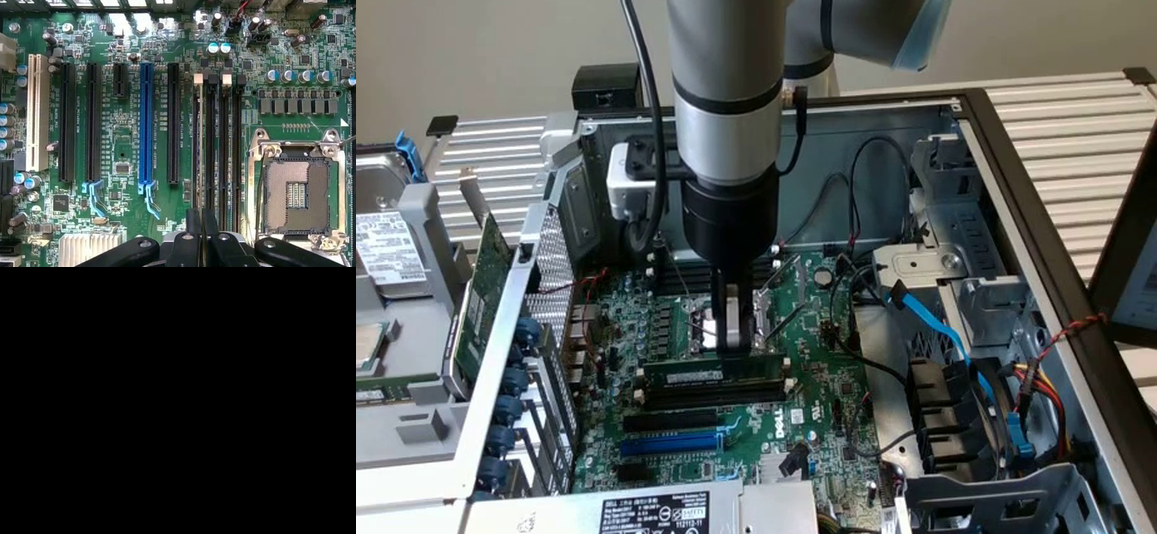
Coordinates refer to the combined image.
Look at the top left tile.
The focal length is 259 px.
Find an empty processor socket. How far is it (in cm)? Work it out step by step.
Position in the image: (296, 192)
Endpoints: (296, 159), (296, 234)
Size in pixels = 234 - 159 = 75 px
Physical size: about 5.8 cm
Depth = focal length * physical size / size in pixels = 259 * 5.8 / 75 = 20.0 cm
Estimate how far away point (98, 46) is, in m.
0.204
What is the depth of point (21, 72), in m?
0.196
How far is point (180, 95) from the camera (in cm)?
20.2
